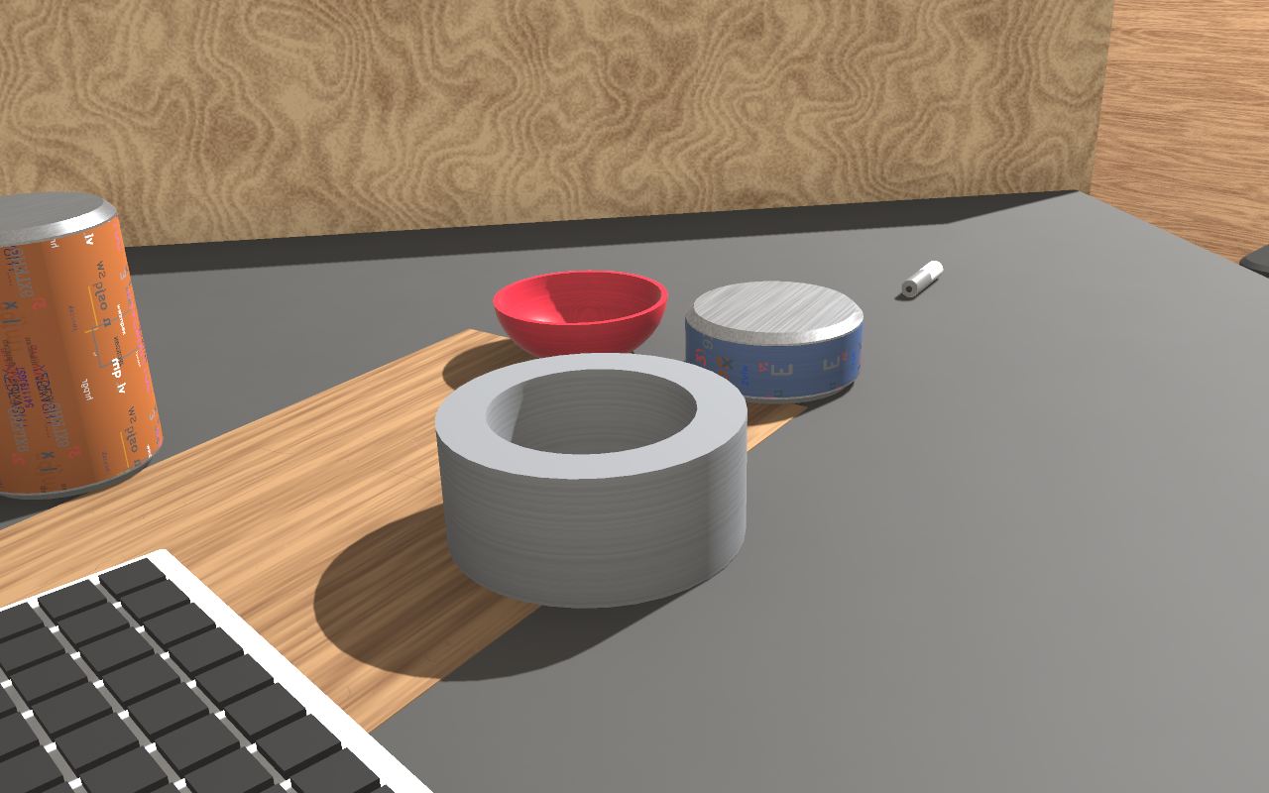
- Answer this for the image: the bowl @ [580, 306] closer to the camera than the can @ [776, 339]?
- no
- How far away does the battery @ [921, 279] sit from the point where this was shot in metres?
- 0.677 meters
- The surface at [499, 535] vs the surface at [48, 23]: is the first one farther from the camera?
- no
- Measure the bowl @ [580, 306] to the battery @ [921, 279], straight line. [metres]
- 0.202 meters
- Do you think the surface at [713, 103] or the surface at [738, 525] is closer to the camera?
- the surface at [738, 525]
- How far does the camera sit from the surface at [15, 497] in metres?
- 0.467 meters
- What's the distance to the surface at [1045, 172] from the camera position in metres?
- 0.897 meters
